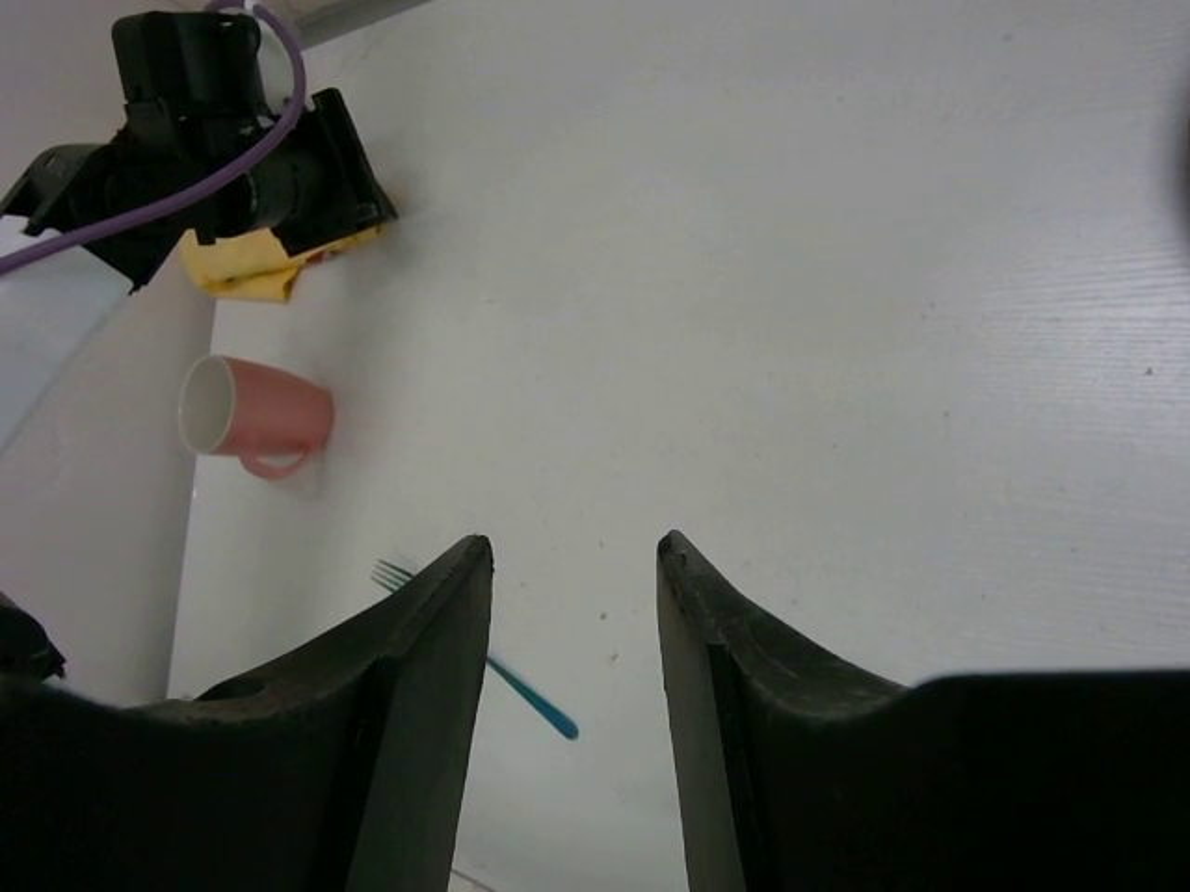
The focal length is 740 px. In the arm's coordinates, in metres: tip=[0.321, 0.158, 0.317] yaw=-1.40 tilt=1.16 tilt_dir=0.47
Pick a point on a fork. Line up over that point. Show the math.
Fork: at (547, 710)
Spot straight below the gripper: (898, 571)
Offset right in the image ≈ -0.235 m
Offset up in the image ≈ -0.088 m
Image right, in the arm's axes = (cos(yaw), sin(yaw)) = (cos(-1.40), sin(-1.40)) = (0.170, -0.985)
Image up, in the arm's axes = (-sin(yaw), cos(yaw)) = (0.985, 0.170)
Move = offset right × image right + offset up × image up = -0.235 × (0.170, -0.985) + (-0.088) × (0.985, 0.170) = (-0.127, 0.217) m
Goal = tip + move = (0.321, 0.158) + (-0.127, 0.217) = (0.194, 0.375) m
Distance to move = √((-0.127)² + 0.217²) = 0.251 m
Lined up already (within 0.02 m)? 0.251 ≥ 0.02, so no
